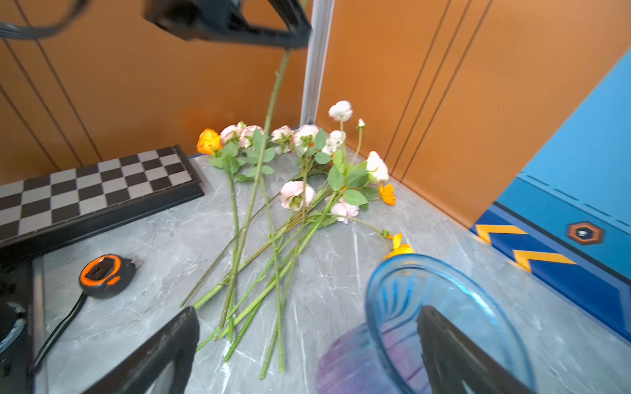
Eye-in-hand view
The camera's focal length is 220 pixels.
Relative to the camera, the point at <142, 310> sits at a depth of 13 in.
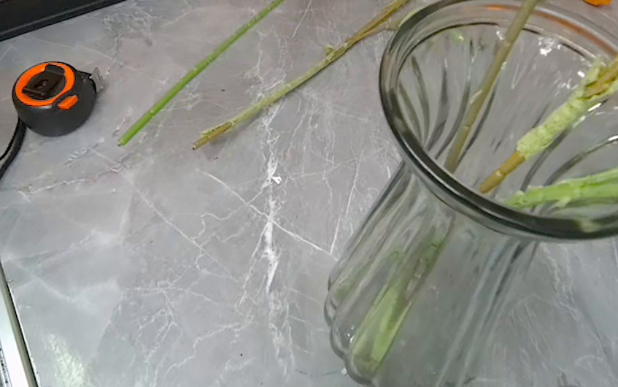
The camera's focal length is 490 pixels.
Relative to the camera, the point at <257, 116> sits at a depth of 17 in.
